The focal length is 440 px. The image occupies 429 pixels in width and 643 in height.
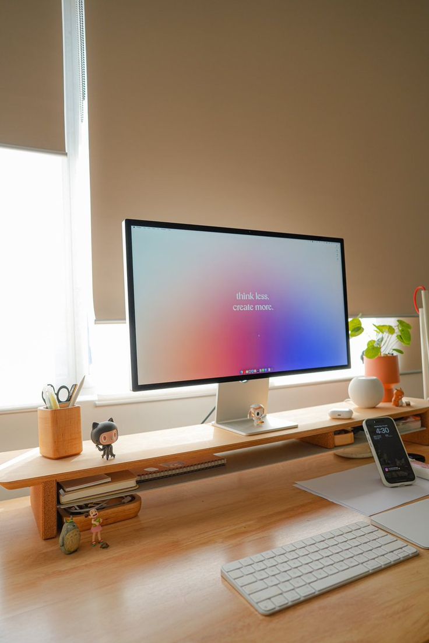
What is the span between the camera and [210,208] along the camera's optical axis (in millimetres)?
1786

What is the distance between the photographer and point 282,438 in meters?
1.05

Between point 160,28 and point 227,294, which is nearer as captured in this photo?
point 227,294

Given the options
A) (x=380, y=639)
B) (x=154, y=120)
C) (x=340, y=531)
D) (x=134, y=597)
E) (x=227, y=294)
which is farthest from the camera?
(x=154, y=120)

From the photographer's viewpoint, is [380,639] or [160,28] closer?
[380,639]

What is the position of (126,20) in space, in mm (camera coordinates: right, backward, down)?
(-333, -1641, -1135)

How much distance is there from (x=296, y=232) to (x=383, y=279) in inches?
22.3

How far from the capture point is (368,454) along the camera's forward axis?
48.8 inches

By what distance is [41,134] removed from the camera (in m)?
1.52

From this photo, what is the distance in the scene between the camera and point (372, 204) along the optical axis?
87.8 inches

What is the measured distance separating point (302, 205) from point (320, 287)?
89 cm

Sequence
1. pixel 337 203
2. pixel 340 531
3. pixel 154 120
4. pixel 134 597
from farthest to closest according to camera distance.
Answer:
pixel 337 203 > pixel 154 120 > pixel 340 531 > pixel 134 597

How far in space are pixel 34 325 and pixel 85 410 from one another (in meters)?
0.35

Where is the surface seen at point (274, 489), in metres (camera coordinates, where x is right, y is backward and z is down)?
(0.14, -1.02, 0.40)

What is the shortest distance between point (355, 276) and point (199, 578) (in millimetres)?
1764

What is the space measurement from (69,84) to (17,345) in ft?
3.19

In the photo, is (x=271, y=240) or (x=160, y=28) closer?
(x=271, y=240)

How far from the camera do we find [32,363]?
1.55 meters

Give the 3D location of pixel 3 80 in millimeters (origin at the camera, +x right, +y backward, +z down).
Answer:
(-710, -1468, -811)

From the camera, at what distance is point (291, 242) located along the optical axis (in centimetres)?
122

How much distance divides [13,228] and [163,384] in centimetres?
93

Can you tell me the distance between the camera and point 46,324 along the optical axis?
1.57 metres

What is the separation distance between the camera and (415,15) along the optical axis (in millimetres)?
2473
